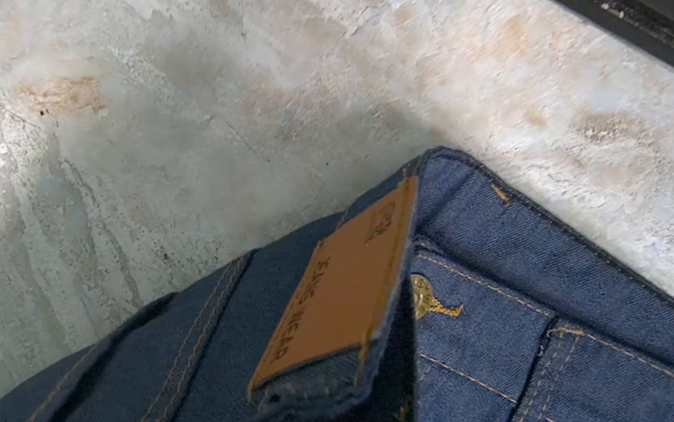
**Work out how far pixel [573, 358] is from the camera's viewpoint.**
23.2 cm

**From this vantage point, how far off is pixel [149, 78]?**
23.2 cm

**What is the depth value of pixel [569, 391]?**
23.5 cm

**How far back from the lens is pixel [222, 237]?**
23.8 cm

**Straight-line distance, pixel [149, 78] to pixel [600, 112]?**
19.9 cm

